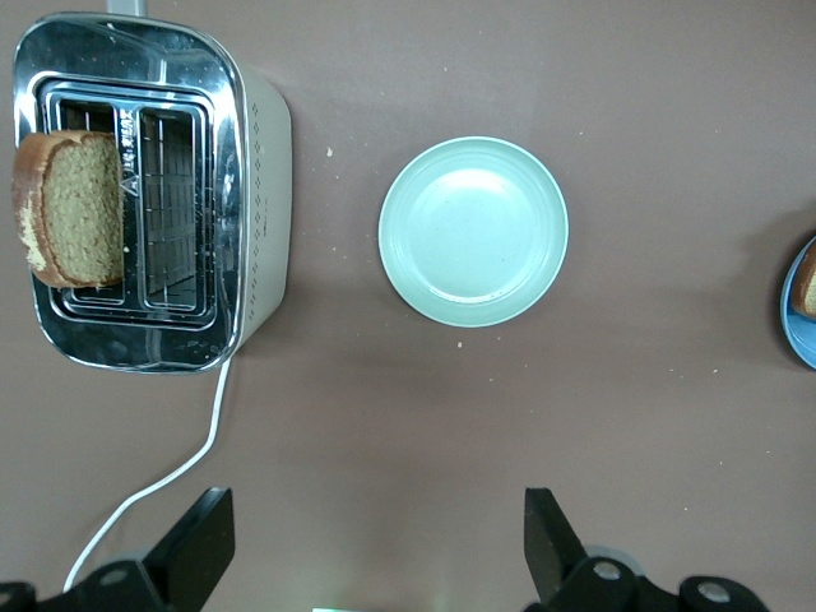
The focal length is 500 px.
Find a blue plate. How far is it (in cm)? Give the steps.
Position in the image: (474, 226)
Opposite edges: (405, 299), (541, 164)
Size in pixels = sqrt((541 - 405)^2 + (299 - 164)^2) = 192 px
Actual size ≈ 19.7 cm
Depth = focal length * actual size / size in pixels = 500 * 19.7 / 192 = 51.3 cm
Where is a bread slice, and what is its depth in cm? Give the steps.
Position in the image: (66, 196)
Opposite edges: (65, 131), (69, 285)
Size in pixels = sqrt((69 - 65)^2 + (285 - 131)^2) = 154 px
Actual size ≈ 9.9 cm
Depth = focal length * actual size / size in pixels = 500 * 9.9 / 154 = 32.1 cm
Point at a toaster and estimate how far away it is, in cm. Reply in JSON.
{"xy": [199, 126], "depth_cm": 33.0}
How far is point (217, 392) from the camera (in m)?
0.565
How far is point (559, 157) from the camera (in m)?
0.521
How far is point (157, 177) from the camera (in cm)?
35.6
